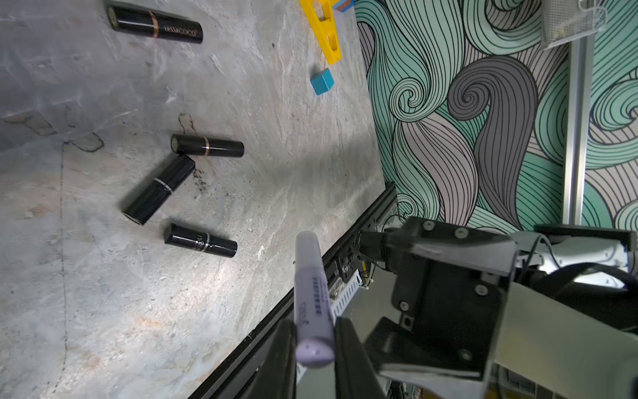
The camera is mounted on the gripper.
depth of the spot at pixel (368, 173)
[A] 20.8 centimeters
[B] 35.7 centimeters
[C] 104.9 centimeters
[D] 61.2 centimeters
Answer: [D]
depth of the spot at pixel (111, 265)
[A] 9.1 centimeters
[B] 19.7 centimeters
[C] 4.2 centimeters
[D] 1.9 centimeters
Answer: [B]
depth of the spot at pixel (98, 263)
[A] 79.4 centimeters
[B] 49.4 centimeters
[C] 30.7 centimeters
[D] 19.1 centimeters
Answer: [D]
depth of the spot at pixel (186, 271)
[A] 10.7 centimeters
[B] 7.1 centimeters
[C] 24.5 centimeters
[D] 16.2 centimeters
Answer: [C]
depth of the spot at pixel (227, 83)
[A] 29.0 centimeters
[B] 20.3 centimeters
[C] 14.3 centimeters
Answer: [A]
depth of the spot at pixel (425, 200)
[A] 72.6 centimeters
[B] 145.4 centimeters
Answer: [A]
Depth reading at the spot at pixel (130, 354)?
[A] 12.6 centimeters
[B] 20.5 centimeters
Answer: [B]
